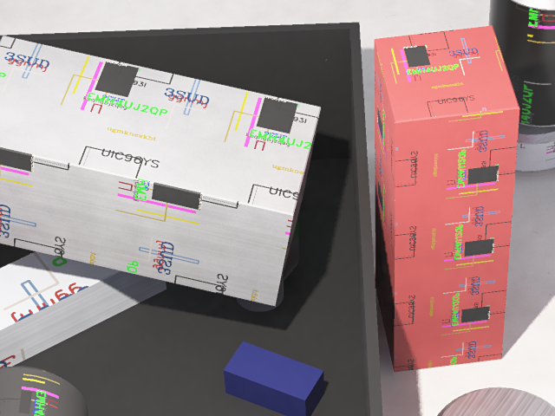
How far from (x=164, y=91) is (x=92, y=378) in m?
0.185

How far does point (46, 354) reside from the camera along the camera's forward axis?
3.752 feet

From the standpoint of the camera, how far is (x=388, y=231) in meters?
1.068

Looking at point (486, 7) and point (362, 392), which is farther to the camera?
point (486, 7)

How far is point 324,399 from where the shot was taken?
1.109m

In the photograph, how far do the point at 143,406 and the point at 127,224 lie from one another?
0.120 m

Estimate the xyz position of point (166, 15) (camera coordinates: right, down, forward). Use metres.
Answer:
(-0.084, -0.147, 1.381)

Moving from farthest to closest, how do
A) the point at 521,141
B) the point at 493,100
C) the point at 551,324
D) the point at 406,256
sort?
the point at 521,141 > the point at 551,324 > the point at 406,256 > the point at 493,100

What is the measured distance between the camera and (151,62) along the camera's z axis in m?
1.194

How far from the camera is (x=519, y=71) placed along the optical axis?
119.1 centimetres

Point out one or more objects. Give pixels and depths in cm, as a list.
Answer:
- box (443, 195): 101.8 cm

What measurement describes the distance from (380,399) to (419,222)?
0.397 ft

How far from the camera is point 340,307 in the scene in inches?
45.72

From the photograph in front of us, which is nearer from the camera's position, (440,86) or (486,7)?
(440,86)

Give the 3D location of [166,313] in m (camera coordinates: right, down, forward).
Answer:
(-0.072, 0.068, 1.164)

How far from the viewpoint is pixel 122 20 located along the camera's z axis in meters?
1.379

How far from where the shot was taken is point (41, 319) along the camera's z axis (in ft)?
3.694

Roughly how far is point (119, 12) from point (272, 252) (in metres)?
0.385
